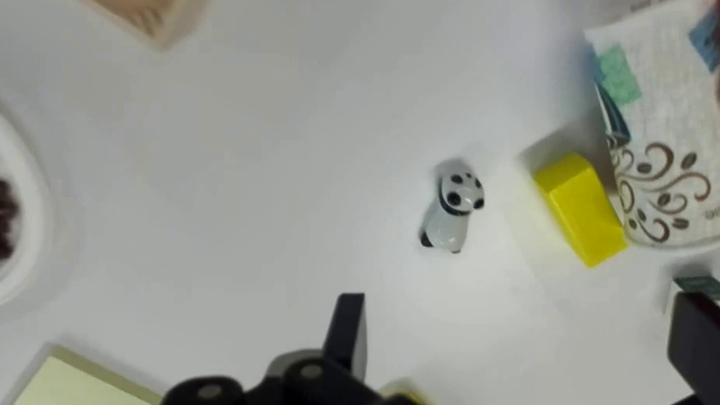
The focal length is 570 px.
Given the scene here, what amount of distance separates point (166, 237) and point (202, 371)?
102 mm

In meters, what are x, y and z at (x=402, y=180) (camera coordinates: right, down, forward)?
(0.025, -0.013, 0.338)

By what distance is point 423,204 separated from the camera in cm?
34.4

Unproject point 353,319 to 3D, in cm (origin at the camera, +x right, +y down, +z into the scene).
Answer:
(-0.1, 2.9, 13.9)

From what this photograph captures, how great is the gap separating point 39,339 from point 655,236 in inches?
14.61

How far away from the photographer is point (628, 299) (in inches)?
14.94

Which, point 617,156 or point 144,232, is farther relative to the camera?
point 144,232

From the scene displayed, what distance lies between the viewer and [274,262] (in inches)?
14.09

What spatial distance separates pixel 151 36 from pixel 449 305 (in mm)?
239

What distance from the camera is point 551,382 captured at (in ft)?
1.337

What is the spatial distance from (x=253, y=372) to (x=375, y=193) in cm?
15.6

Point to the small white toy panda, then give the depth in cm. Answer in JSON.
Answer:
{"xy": [452, 211], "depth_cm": 34.4}

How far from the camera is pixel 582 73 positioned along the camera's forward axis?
314 mm

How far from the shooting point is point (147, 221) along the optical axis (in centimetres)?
34.4

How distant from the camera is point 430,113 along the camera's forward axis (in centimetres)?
32.1

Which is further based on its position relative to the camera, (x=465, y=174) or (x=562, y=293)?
(x=562, y=293)

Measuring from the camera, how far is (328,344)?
129mm

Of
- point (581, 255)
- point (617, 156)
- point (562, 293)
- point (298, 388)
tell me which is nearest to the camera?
point (298, 388)
